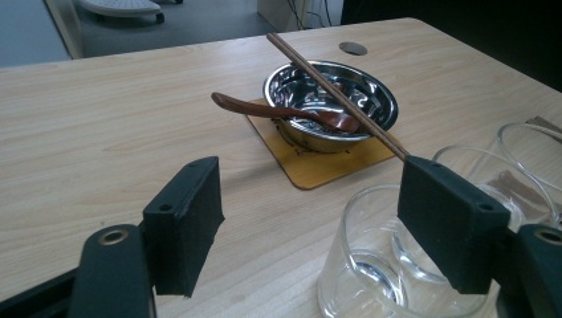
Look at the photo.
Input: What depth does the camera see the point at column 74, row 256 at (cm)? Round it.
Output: 20cm
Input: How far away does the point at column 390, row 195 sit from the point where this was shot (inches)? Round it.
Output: 7in
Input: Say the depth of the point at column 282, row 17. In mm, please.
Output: 1768mm
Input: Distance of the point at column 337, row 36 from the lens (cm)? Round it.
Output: 51cm
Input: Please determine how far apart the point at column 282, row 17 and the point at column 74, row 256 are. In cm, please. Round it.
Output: 183cm
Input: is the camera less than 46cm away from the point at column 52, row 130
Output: yes
